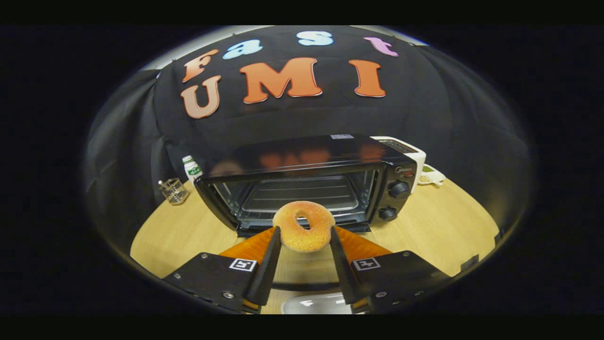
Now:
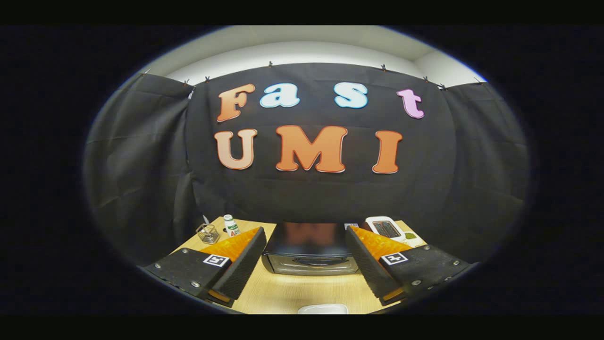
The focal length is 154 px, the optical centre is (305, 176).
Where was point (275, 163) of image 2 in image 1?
[242, 98]
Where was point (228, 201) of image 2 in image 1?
[203, 155]
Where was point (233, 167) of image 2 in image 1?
[201, 115]
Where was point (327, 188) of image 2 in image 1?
[306, 111]
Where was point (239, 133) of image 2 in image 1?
[204, 83]
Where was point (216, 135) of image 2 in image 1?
[182, 93]
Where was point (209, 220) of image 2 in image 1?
hidden
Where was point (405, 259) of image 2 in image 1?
on the gripper
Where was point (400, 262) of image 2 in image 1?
on the gripper
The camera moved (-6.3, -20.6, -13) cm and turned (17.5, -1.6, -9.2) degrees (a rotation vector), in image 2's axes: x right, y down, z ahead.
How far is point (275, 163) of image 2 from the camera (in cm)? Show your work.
Same point in image 1: (242, 98)
Lens distortion: too large to triangulate
Depth by eye ≈ 88.4 cm
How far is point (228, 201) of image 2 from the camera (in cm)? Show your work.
Same point in image 1: (203, 155)
Lens distortion: too large to triangulate
Depth by eye ≈ 99.1 cm
